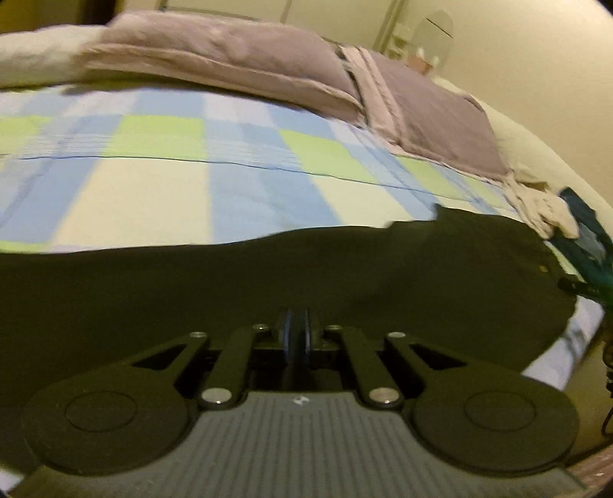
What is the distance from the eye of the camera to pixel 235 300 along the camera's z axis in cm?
19.2

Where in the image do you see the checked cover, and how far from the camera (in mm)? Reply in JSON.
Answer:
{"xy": [153, 184], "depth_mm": 284}

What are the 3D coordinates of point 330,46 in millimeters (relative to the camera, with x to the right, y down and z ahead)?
(91, -629, 752)

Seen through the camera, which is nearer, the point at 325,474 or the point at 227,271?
the point at 325,474

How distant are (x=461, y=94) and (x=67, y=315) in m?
1.52

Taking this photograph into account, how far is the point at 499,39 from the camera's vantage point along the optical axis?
1.07 metres

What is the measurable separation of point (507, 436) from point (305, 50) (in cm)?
82.6

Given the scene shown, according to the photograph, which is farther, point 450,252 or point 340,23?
point 340,23

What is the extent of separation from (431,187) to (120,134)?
2.015ft

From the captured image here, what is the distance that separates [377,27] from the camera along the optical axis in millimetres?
1870

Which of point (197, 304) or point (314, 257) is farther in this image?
point (314, 257)

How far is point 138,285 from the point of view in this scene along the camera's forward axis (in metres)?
0.17

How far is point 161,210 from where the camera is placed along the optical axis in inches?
10.07

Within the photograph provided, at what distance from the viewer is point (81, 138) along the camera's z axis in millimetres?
308

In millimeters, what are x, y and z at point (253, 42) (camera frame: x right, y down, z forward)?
(-118, -500, 574)

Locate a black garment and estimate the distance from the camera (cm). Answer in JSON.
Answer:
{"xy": [268, 276], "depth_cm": 21.7}

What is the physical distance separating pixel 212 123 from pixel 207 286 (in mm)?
376

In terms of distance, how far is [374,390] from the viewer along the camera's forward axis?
62 mm

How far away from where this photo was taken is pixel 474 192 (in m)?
0.69
